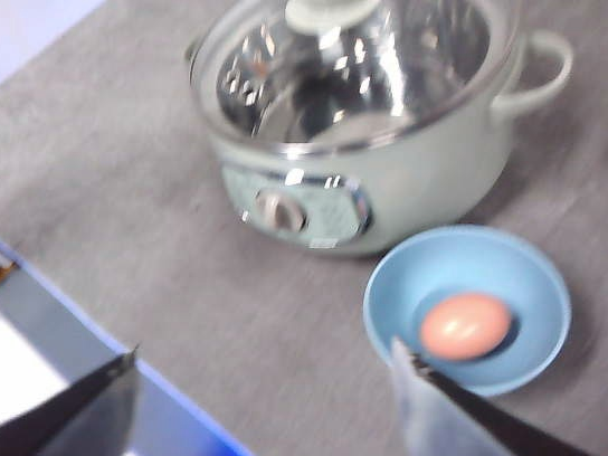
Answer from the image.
Relative to the end effector, the egg at pixel (465, 328) falls on the right.
The approach depth from the fingertips to the egg at pixel (465, 328) is about 178 millimetres.
To grasp the plate at pixel (529, 281), the jaws have to slide right.
